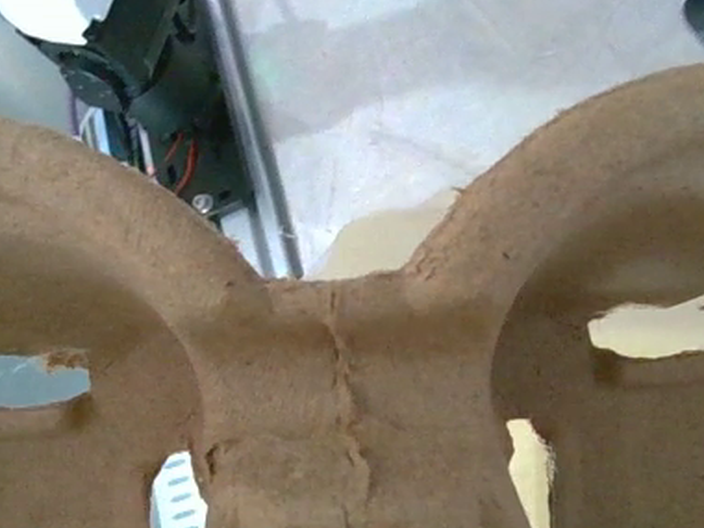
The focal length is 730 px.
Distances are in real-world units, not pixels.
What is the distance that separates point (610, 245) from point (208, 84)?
481mm

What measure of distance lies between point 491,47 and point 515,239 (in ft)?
1.47

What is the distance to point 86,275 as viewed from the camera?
8.2 centimetres

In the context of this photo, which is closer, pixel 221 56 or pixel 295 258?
pixel 295 258

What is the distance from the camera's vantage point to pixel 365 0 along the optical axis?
53.2 centimetres

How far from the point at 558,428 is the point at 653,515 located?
0.067ft

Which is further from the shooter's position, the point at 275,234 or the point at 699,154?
the point at 275,234

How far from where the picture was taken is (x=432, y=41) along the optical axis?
1.644 ft

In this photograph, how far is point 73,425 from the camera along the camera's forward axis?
0.327 ft

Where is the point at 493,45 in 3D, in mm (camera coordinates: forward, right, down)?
(483, 93, -143)

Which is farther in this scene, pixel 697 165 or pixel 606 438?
pixel 606 438

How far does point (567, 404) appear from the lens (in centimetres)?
9.8

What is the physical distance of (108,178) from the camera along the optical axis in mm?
68

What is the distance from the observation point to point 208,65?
21.06 inches

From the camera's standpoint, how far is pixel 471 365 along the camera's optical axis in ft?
0.22

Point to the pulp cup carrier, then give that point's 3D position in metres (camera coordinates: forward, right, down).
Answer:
(332, 325), at (0.066, -0.002, 0.006)

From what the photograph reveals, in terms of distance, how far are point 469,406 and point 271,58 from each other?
0.51 m

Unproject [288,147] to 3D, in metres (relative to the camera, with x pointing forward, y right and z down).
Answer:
(0.519, -0.045, -0.082)
